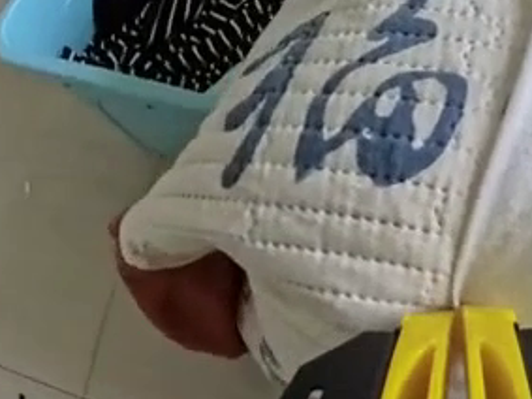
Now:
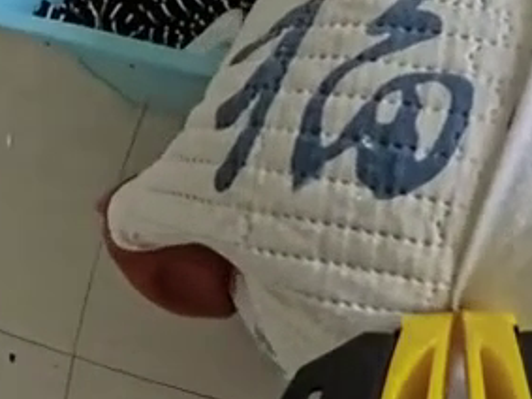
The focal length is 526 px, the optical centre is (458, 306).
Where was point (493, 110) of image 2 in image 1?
[487, 102]
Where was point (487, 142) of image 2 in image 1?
[482, 132]
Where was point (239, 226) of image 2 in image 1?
[245, 220]
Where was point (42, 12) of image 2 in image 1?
[64, 56]
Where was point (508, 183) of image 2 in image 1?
[503, 170]
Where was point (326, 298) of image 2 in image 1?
[327, 289]
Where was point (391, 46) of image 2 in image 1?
[390, 49]
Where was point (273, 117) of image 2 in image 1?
[279, 116]
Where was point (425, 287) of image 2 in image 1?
[424, 276]
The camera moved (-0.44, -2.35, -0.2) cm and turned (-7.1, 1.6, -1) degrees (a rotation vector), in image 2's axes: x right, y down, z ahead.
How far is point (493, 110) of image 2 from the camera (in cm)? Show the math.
Same point in image 1: (487, 102)
Lens distortion: too large to triangulate
Depth ≈ 14.6 cm
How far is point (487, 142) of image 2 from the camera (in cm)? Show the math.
Same point in image 1: (482, 132)
Lens distortion: small
Without the rotation = (482, 132) rotated by (7.1, -1.6, 1) degrees = (472, 57)
Parallax in y = 57 - 142 = -85 px
Pixels from centre = 57 - 306 = -249 px
Depth = (focal length * move down - pixels from centre * move ahead) / parallax = (526 * (-2.35) - (-249) * (-0.2)) / (-85) = (-1236.1 - 49.8) / (-85) = -1285.9 / (-85) = 15.1 cm
